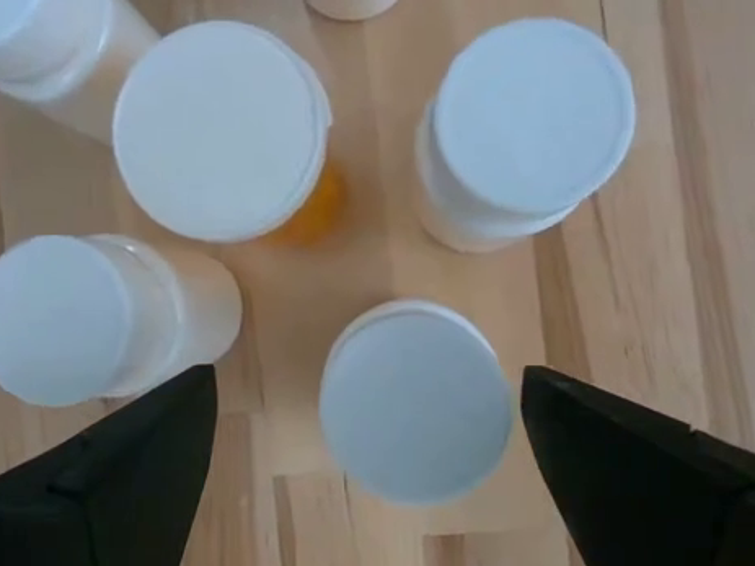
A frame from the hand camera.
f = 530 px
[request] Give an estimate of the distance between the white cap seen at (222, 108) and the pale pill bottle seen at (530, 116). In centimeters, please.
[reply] approximately 5.9 centimeters
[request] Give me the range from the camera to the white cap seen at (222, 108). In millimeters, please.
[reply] approximately 105 millimeters
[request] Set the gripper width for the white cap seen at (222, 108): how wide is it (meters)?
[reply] approximately 0.045 meters
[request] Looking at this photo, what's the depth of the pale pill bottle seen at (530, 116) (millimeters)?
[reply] approximately 93 millimeters
